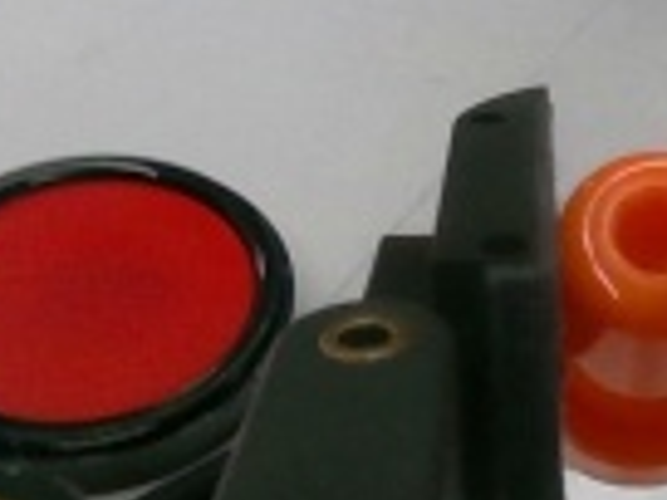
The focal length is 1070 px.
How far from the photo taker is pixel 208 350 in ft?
0.62

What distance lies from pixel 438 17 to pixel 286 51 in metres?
0.04

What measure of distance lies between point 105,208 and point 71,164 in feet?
0.04

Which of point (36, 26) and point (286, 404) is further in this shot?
point (36, 26)

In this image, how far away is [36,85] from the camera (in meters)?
0.25

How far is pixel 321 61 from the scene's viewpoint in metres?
0.26

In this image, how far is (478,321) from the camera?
0.08m

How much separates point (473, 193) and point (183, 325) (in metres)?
0.11

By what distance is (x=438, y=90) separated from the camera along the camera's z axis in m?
0.26

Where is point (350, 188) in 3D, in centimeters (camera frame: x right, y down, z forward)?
(0.5, -1.3, 23.2)

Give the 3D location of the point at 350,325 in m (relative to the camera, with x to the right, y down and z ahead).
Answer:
(0.002, 0.005, 0.076)

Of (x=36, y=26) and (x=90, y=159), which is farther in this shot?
(x=36, y=26)

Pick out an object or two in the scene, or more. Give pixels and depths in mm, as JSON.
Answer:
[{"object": "orange knob-shaped stamp", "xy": [659, 325], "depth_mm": 90}, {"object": "black case", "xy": [80, 296], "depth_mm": 196}]

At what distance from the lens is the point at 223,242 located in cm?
20.5

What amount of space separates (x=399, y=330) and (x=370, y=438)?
0.041 feet

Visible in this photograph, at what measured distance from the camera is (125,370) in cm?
18.5

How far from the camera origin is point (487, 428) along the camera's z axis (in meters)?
0.08

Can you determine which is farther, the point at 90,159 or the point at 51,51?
the point at 51,51
